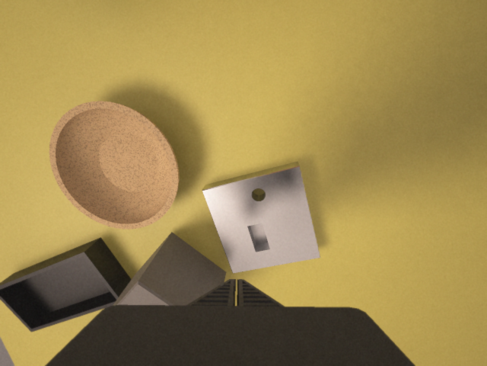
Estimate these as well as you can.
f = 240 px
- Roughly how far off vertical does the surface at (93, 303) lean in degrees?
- Approximately 0 degrees.
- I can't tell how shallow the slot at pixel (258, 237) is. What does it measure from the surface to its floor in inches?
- Approximately 0.4 in.
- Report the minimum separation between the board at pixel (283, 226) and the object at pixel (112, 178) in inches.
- Approximately 0.6 in.
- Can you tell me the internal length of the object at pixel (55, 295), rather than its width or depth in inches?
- Approximately 3.9 in.
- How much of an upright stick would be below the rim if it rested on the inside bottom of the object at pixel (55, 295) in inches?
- Approximately 0.7 in.
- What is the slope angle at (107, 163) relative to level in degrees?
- Approximately 0 degrees.
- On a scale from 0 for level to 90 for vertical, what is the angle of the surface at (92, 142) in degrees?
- Approximately 34 degrees.
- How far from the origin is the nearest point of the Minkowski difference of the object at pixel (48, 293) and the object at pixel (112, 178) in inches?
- Approximately 1.3 in.
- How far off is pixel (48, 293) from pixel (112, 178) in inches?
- Approximately 5.7 in.
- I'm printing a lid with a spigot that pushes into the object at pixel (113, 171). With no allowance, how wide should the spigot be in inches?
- Approximately 3.0 in.
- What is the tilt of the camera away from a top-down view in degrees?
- Approximately 21 degrees.
